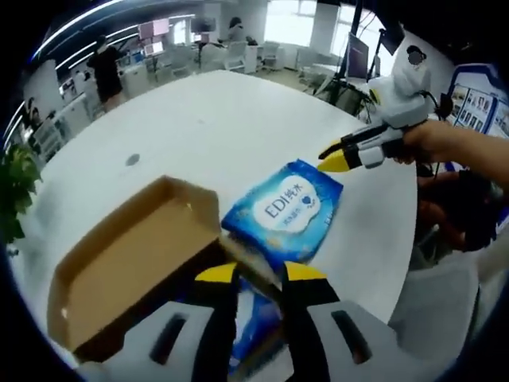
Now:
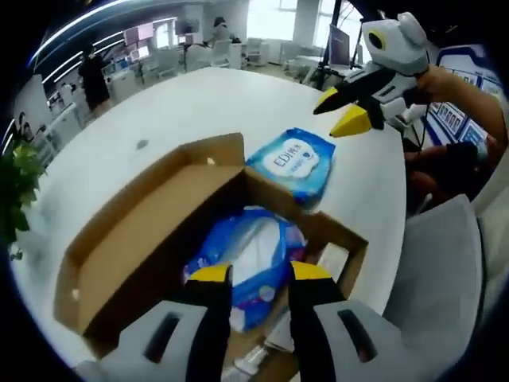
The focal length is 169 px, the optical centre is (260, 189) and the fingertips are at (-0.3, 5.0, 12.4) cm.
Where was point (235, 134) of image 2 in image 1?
[210, 192]
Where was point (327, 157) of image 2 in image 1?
[330, 202]
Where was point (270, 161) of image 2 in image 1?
[260, 209]
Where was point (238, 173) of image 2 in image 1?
[209, 244]
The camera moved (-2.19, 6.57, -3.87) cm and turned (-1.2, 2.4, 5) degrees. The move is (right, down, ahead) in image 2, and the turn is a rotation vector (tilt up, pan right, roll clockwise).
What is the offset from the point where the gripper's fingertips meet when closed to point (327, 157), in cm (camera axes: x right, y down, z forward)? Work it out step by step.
Same point in image 1: (330, 202)
Lens distortion: too large to triangulate
Depth ≈ 28.8 cm
Right of the camera ≈ 12.2 cm
Down from the camera ≈ -5.9 cm
From the fingertips = (right, down, depth) - fingertips = (12.2, -5.9, 28.8) - (-0.3, 5.0, 12.4) = (12.5, -10.9, 16.4) cm
Between the fingers? no
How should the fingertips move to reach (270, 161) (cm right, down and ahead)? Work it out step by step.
Same point in image 1: (260, 209)
Lens distortion: small
Corrected for the turn = (260, 209) rotated by (1.2, -2.4, -5) degrees = (255, 206)
Shift in y = 206 - 161 = 45 px
Pixels from centre = 206 - 189 = 17 px
Depth = (focal length × move down - pixels from centre × move ahead) / shift = (169 × 6.57 - 17 × (-3.87)) / 45 = (1110.33 - (-65.79)) / 45 = 1176.12 / 45 = 26.1 cm
Right of the camera ≈ 1.4 cm
Down from the camera ≈ -4.5 cm
From the fingertips = (right, down, depth) - fingertips = (1.4, -4.5, 26.1) - (-0.3, 5.0, 12.4) = (1.7, -9.5, 13.7) cm
Between the fingers? no
